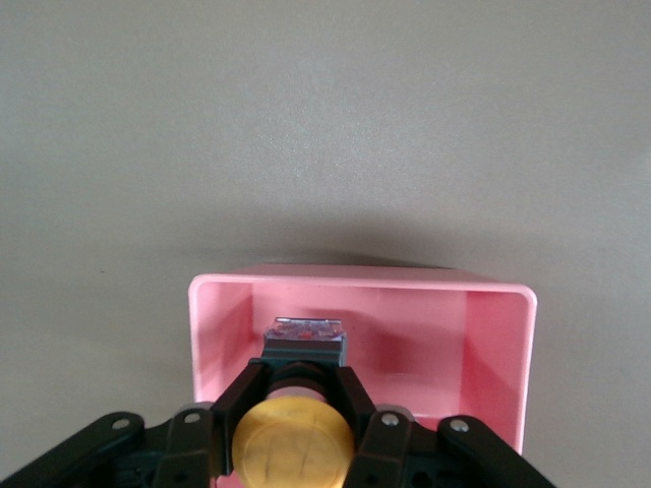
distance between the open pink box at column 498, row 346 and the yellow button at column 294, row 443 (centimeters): 12.0
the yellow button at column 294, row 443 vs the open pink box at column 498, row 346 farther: open pink box
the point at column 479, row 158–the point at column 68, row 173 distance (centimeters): 24.6
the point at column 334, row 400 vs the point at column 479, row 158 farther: point at column 479, row 158
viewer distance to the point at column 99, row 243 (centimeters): 24.4
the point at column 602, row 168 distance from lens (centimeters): 21.9
